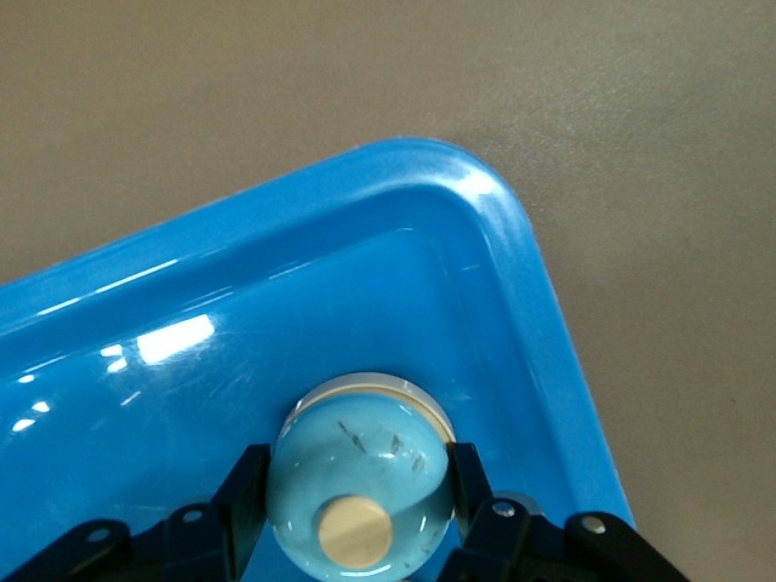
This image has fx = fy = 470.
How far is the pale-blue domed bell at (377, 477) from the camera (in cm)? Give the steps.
Real span ≈ 5.3 cm
Edges: (268, 477), (451, 477)
Apparent span = 451 - 268 = 183 px
Distance = focal length * real span / apparent span = 470 * 5.3 / 183 = 13.6 cm
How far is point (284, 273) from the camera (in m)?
0.16
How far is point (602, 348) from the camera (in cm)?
16.8
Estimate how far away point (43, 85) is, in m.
0.16
